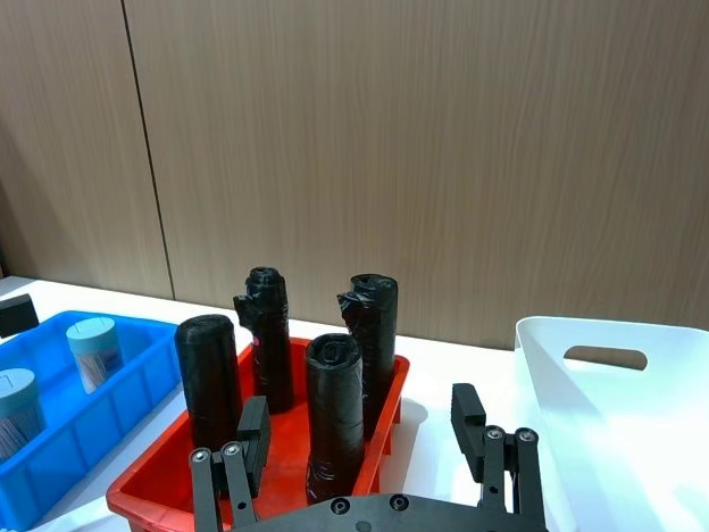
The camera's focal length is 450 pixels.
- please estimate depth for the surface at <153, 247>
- 73.7 cm.
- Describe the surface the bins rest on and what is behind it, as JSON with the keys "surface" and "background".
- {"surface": "white tabletop", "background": "light brown wood-grain panels"}
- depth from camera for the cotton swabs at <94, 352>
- 49.3 cm.
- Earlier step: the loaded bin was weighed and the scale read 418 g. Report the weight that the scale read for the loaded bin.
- The scale read 418 g for the loaded bin.
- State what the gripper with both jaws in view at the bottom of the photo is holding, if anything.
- The gripper isn't holding anything; its jaws are open with nothing clasped between them.
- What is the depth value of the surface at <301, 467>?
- 42.5 cm.
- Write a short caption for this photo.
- Black rolls in a red bin
